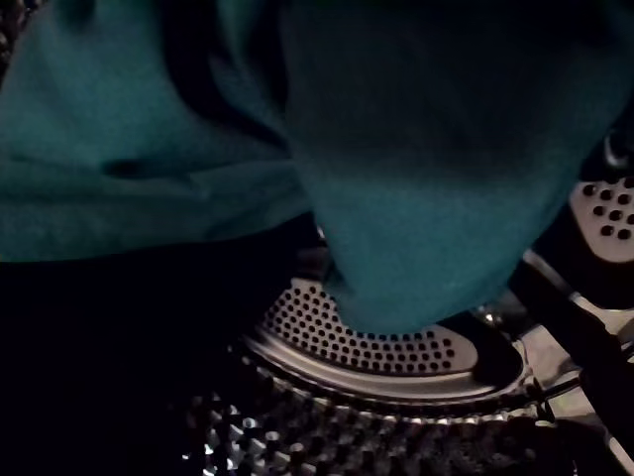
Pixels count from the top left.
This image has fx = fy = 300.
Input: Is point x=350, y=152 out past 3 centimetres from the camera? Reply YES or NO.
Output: YES
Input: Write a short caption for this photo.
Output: Teal fabric hangs in front of a perforated metal surface in a dimly lit space.
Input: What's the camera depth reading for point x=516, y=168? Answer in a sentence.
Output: The camera is 5.4 centimetres from point x=516, y=168.
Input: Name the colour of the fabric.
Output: Teal
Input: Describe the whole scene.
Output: Folds of teal fabric fill much of the upper part of a dark view. Below and to the right are pale panels with rows of round holes, along with shiny, textured metal that looks like the inside of a washing machine drum. Deep shadow covers the lower left.
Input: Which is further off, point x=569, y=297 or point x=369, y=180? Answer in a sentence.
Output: That's point x=569, y=297.
